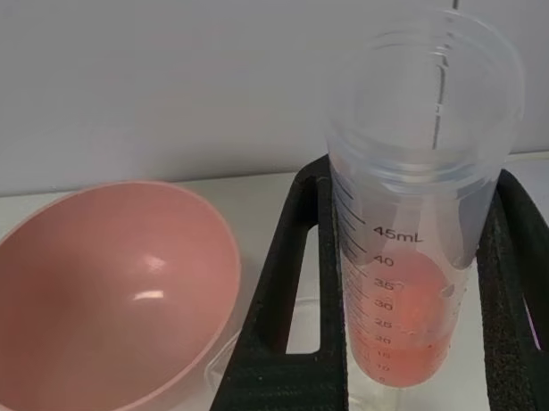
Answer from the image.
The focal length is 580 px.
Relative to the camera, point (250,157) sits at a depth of 448 millimetres.
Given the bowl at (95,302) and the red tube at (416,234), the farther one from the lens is the bowl.
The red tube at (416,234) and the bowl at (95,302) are 326 millimetres apart.
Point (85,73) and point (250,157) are 128 millimetres apart.
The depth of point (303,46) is 370 millimetres.
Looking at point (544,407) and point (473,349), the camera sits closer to point (544,407).
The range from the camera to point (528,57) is 372 millimetres.
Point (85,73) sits 388 millimetres from the camera.
